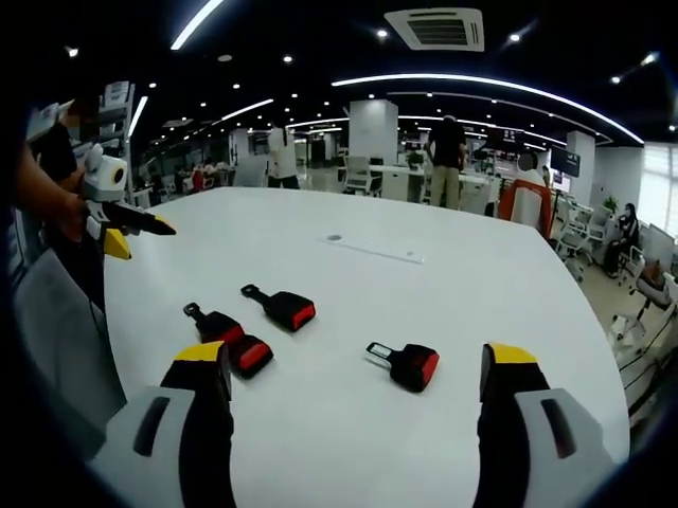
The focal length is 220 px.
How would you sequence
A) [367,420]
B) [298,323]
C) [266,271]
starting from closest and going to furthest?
[367,420] → [298,323] → [266,271]

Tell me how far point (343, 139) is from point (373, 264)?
6053 millimetres

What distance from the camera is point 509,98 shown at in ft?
11.02

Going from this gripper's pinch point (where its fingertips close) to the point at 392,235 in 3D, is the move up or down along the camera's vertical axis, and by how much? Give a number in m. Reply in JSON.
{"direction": "up", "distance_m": 0.102}

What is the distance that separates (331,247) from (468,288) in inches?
13.93

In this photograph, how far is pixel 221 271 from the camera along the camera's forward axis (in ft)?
1.50

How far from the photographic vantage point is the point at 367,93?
458.2 cm

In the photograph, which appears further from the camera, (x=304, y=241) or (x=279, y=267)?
(x=304, y=241)

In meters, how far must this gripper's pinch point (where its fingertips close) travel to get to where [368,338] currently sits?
0.19

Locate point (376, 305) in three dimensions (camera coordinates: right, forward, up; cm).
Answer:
(5.1, 36.7, -9.6)

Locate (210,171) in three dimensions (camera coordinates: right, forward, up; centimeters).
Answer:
(-323.7, 440.6, 182.7)

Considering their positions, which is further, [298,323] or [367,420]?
[298,323]

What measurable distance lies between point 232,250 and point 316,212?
1.394 feet

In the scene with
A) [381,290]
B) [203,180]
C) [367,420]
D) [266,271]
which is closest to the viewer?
[367,420]

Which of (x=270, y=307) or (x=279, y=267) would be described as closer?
(x=270, y=307)

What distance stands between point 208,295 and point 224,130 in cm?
720.6

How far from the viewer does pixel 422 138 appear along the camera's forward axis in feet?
17.67

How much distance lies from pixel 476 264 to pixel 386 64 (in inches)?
179.24

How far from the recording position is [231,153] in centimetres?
558.9

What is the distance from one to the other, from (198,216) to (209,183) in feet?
14.87

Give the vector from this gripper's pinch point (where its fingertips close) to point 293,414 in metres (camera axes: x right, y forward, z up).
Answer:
(-0.060, 0.060, -0.115)

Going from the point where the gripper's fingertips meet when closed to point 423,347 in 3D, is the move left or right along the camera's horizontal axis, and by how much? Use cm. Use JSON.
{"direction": "right", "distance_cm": 9.0}

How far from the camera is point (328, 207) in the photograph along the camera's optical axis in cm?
98.8

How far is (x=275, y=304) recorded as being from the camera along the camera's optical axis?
328 millimetres

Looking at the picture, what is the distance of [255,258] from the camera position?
0.52m

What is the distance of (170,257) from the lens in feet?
1.69

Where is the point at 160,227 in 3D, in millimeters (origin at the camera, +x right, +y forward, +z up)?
(-255, 228, 30)
